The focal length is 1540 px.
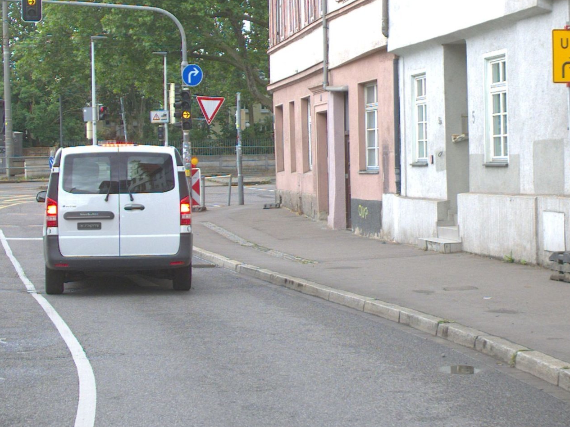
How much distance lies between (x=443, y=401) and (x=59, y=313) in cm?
755

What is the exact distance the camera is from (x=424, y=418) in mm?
9650

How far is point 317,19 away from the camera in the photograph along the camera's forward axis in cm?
3717

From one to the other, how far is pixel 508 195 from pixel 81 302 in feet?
24.5

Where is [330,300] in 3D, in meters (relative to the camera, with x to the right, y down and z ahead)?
(0.54, 1.04, 18.59)

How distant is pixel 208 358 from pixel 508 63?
11723 mm

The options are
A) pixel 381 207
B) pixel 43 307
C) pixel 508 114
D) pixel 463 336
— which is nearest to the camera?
pixel 463 336

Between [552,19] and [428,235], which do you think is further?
[428,235]

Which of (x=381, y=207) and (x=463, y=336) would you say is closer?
(x=463, y=336)

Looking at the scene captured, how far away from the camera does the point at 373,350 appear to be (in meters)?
13.5

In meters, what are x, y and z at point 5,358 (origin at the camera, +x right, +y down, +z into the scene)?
(-2.32, 1.20, 12.93)

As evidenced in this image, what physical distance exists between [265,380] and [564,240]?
9.50 meters

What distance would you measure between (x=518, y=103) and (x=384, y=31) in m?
7.51

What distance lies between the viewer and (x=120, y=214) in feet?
61.6

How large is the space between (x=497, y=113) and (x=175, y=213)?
6656 millimetres

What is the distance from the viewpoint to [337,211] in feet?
119

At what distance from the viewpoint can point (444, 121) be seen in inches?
1048

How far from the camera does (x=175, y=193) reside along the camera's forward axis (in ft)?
61.9

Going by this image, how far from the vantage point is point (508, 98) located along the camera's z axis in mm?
23383

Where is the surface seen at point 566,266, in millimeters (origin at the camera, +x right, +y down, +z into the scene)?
(3681, 691, 20131)

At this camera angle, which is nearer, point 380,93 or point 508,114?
point 508,114

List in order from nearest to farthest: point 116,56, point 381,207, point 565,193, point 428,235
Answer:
1. point 565,193
2. point 428,235
3. point 381,207
4. point 116,56

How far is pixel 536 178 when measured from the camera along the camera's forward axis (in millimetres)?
21491
